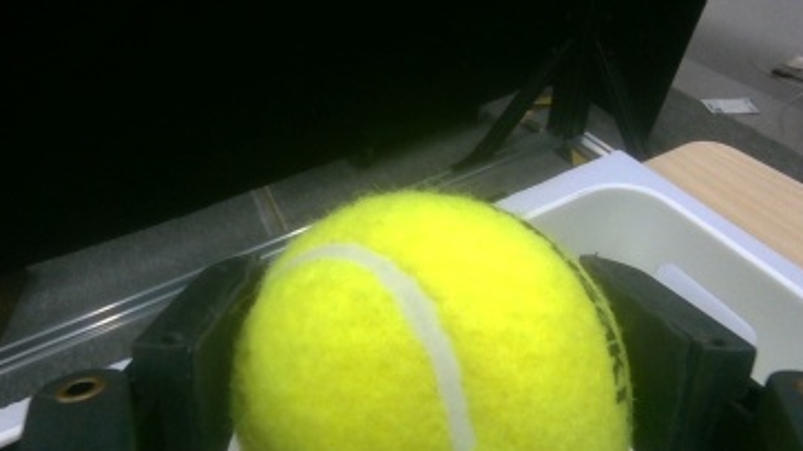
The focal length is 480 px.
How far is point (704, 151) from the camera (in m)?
0.371
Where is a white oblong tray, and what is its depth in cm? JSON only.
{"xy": [682, 246], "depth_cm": 17.2}
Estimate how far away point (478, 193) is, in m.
1.318
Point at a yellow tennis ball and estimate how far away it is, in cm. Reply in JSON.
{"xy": [428, 361], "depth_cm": 6.3}
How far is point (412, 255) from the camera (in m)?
0.068
